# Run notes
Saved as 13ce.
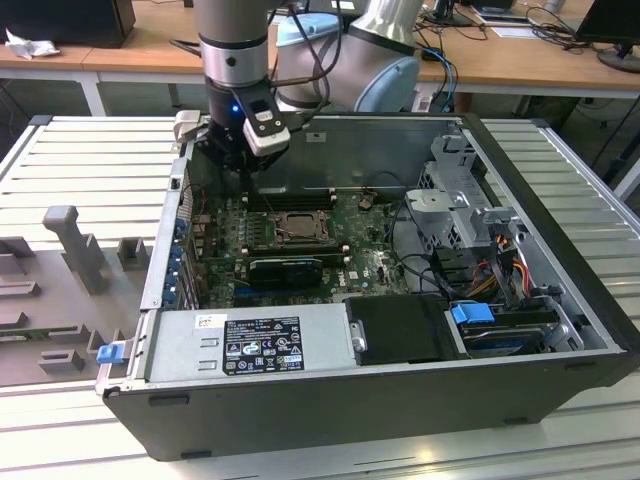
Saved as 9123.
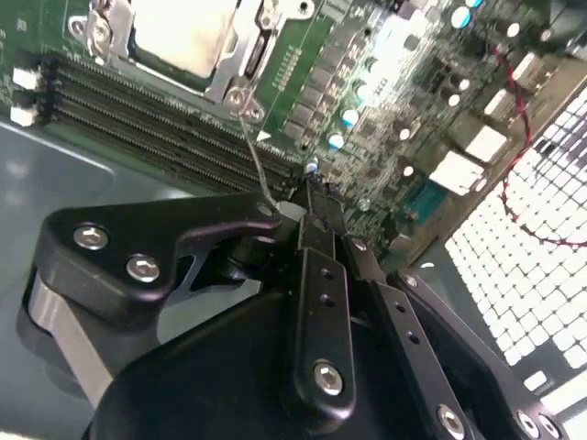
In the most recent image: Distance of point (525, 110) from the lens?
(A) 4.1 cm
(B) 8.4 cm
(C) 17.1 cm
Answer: (C)
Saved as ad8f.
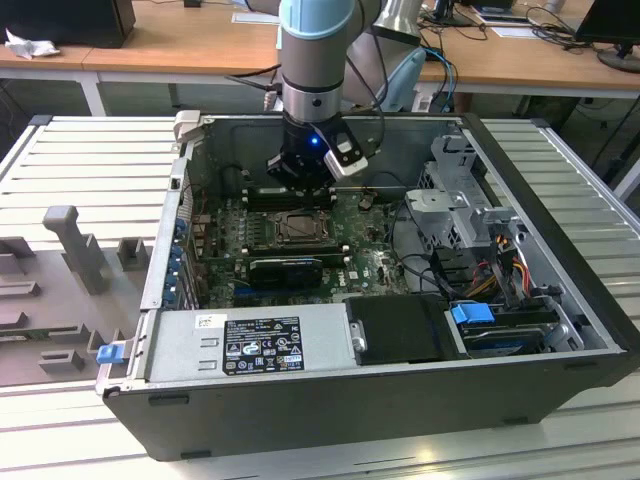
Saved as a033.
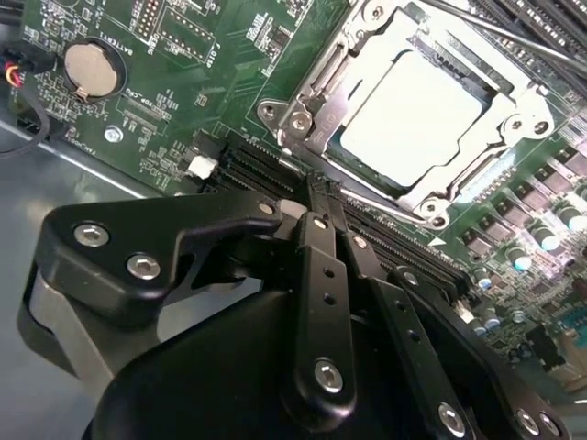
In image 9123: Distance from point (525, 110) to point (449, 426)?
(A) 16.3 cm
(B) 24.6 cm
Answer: (A)
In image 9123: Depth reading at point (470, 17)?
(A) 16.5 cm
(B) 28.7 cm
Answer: (A)
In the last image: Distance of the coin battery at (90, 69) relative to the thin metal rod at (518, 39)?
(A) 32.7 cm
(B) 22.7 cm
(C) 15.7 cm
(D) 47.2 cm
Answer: (C)
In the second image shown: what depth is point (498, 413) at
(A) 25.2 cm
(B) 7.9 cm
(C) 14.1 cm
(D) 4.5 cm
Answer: (B)
